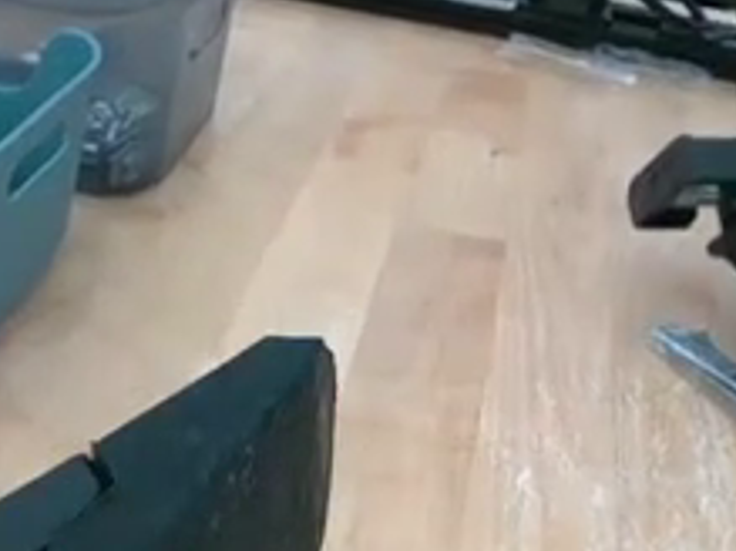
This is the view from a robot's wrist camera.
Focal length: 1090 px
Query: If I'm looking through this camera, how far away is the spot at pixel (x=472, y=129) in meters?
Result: The distance between the camera and the spot at pixel (x=472, y=129) comes out to 0.577 meters.
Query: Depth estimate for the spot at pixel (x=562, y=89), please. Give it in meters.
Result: The spot at pixel (x=562, y=89) sits 0.642 meters from the camera.
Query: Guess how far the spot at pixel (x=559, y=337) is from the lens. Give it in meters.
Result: The camera sees the spot at pixel (x=559, y=337) at a depth of 0.416 meters.
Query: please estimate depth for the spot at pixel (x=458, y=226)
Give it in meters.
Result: The distance between the lens and the spot at pixel (x=458, y=226) is 0.482 meters.
